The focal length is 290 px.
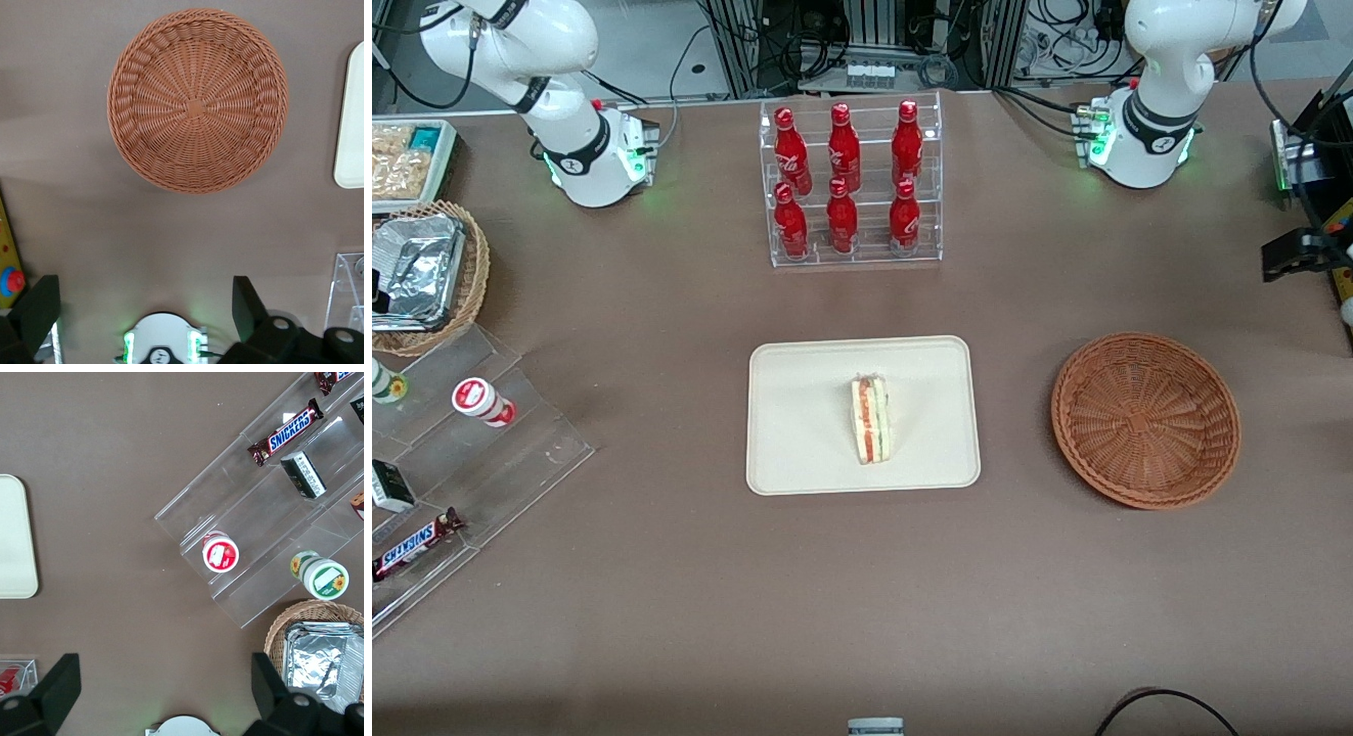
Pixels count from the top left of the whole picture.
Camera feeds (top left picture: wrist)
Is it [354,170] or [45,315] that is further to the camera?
[354,170]

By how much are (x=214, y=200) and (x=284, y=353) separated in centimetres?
50.9

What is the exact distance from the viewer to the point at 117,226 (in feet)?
2.02

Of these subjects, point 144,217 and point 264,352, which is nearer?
point 264,352

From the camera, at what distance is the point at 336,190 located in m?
0.60

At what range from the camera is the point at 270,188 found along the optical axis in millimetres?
592

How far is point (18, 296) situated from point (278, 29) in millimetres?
729

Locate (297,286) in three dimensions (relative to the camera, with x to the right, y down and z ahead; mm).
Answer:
(266, 242, 681)

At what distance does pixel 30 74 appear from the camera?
0.50 m

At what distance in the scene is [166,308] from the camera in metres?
0.70

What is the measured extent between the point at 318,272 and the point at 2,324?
0.69m

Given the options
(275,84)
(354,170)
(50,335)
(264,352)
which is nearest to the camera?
(264,352)

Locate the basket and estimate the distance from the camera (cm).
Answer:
(197, 99), 51.7 cm

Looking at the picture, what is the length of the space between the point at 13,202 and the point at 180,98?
0.40 metres

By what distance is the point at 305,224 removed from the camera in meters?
0.62

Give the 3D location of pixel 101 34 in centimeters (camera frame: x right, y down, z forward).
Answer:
(-13.5, -24.6, 48.6)

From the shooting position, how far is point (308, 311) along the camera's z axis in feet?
2.33

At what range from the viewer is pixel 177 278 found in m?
0.67
